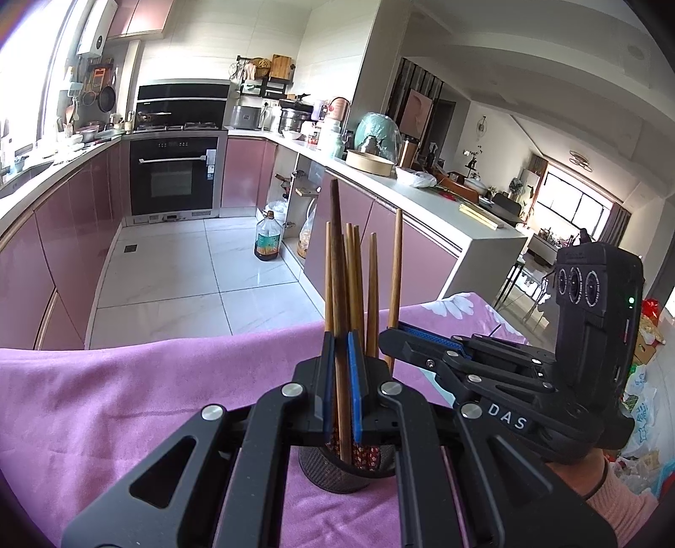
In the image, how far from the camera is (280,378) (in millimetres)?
302

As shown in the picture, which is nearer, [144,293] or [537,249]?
[144,293]

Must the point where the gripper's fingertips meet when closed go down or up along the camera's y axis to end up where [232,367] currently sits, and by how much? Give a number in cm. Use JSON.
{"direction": "down", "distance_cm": 8.5}

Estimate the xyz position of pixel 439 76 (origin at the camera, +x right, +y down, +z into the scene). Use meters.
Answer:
(1.518, -2.977, 2.889)

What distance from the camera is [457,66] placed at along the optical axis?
2372 millimetres

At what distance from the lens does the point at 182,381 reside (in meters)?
0.25

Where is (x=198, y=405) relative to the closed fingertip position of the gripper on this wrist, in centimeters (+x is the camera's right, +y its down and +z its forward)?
(-16.0, 11.8, 10.5)

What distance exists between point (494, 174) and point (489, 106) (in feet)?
5.87

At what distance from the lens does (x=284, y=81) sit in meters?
2.08

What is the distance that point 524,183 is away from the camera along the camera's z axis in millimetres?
4985

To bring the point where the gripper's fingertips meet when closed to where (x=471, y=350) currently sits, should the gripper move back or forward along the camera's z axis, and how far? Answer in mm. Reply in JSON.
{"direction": "forward", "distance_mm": 51}

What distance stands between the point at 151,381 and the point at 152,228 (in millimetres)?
2083

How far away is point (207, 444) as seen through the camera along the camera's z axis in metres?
0.05

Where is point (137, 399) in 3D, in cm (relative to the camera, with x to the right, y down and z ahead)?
(-23.4, 14.8, 20.4)

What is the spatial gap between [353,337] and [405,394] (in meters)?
0.04

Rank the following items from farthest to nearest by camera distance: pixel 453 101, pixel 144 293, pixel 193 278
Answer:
pixel 453 101 > pixel 193 278 > pixel 144 293

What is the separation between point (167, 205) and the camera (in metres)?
1.81

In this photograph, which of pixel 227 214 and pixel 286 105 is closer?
pixel 286 105

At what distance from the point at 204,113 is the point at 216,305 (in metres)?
1.80

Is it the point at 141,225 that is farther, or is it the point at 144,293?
the point at 141,225

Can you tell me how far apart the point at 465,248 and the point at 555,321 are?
320.8cm

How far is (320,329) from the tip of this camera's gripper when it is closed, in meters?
0.26

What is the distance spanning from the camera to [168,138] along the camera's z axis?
1.49 meters

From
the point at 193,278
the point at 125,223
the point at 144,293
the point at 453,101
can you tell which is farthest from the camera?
the point at 453,101

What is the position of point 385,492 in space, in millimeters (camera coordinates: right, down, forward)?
(50, 240, 202)

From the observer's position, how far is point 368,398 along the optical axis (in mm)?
76

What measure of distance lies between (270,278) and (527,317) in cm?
292.5
